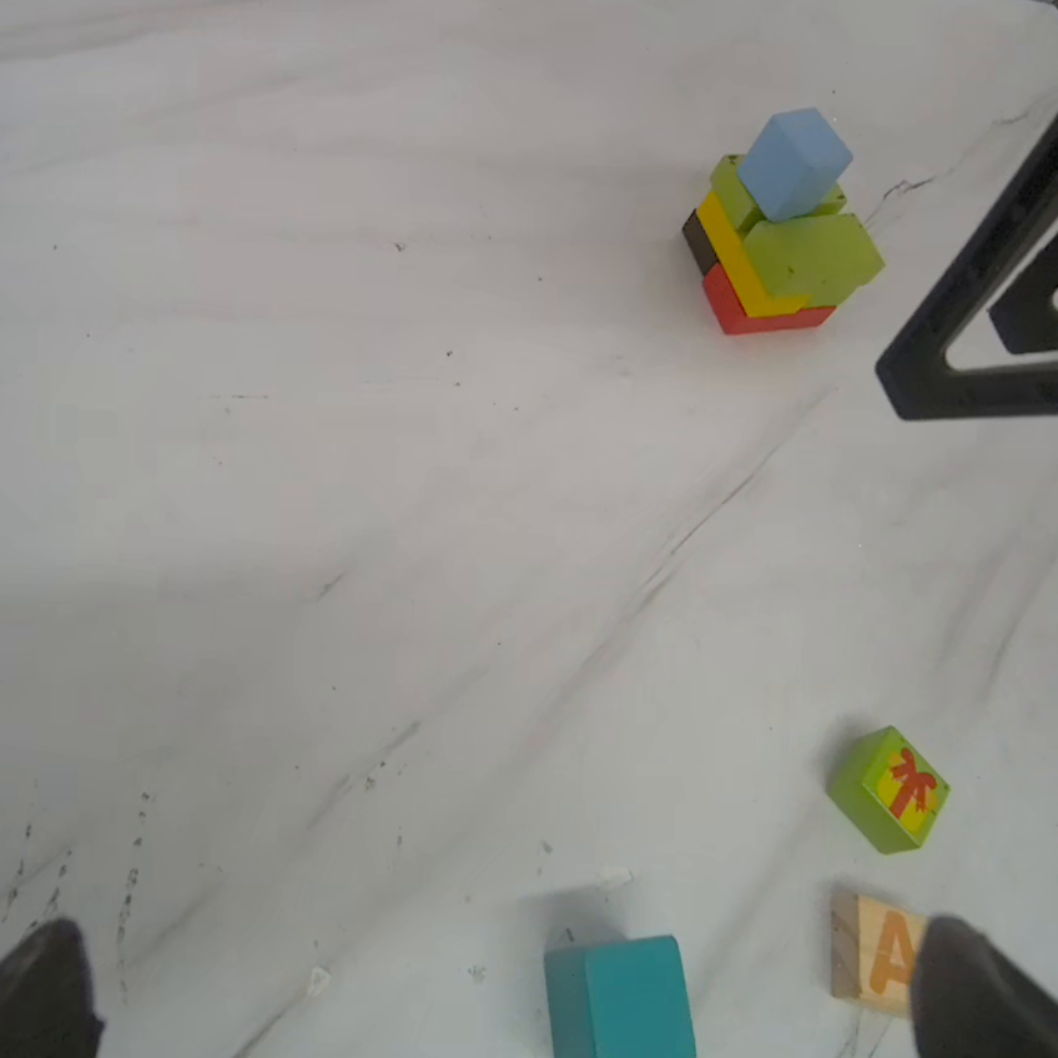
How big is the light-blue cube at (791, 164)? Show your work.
Actual size: about 3.9 cm
Edges: (760, 133), (825, 198)
Size in pixels = sqrt((825 - 760)^2 + (198 - 133)^2) = 92 px
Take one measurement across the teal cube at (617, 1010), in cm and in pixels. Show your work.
Actual size: about 3.9 cm
Edges: (550, 1018), (688, 1003)
Size in pixels = sqrt((688 - 550)^2 + (1018 - 1003)^2) = 139 px
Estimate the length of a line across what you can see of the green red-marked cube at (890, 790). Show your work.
Actual size: about 3.3 cm
Edges: (856, 825), (923, 758)
Size in pixels = sqrt((923 - 856)^2 + (825 - 758)^2) = 95 px
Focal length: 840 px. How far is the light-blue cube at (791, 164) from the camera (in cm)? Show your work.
Distance from the camera = focal length * actual size / size in pixels = 840 * 3.9 / 92 = 35.6 cm
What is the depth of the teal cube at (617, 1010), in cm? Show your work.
Distance from the camera = focal length * actual size / size in pixels = 840 * 3.9 / 139 = 23.6 cm
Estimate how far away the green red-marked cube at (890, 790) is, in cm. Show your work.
Distance from the camera = focal length * actual size / size in pixels = 840 * 3.3 / 95 = 29.2 cm
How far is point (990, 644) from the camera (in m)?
0.37
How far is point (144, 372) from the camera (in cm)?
29.6
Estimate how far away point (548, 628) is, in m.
0.30
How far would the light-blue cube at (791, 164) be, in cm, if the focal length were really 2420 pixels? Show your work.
Distance from the camera = focal length * actual size / size in pixels = 2420 * 3.9 / 92 = 102.6 cm
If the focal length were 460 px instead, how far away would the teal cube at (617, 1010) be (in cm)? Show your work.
Distance from the camera = focal length * actual size / size in pixels = 460 * 3.9 / 139 = 12.9 cm
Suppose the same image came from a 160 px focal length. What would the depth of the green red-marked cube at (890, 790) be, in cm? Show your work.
Distance from the camera = focal length * actual size / size in pixels = 160 * 3.3 / 95 = 5.6 cm
